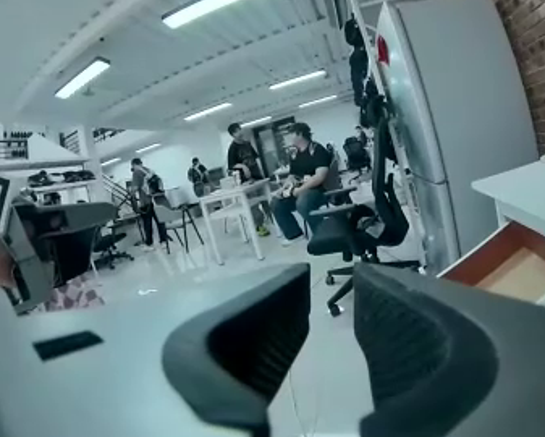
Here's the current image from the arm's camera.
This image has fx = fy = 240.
[request] distance from camera to the drawer at (521, 266)? I need it in metres. Answer in JSON.
[reply] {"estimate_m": 0.45}
[request] What's the distance from my viewpoint to point (219, 91)? I need it in metres. Answer in JSON.
[reply] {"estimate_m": 4.14}
[request] How much more distant than point (479, 211) is point (152, 287)? I need it in metres. Answer in JSON.
[reply] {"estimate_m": 1.85}
[request] What's the range from the camera to point (398, 250)? I need it in metres. Answer in JSON.
[reply] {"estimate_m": 1.81}
